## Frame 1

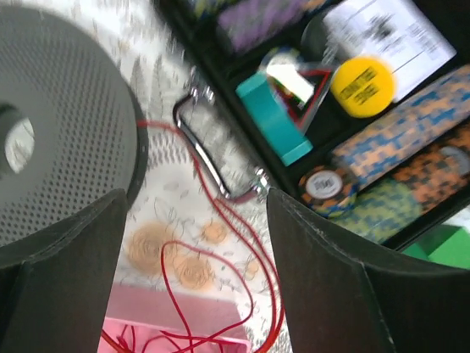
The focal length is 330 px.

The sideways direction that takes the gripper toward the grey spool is left.
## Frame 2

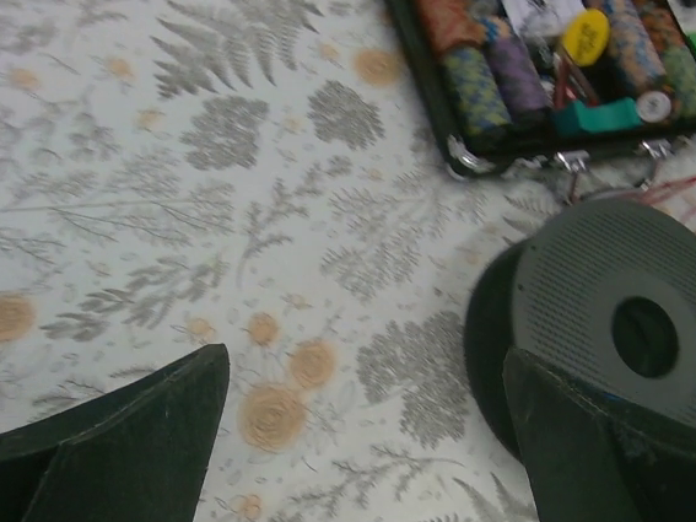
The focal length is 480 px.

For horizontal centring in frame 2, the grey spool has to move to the left.
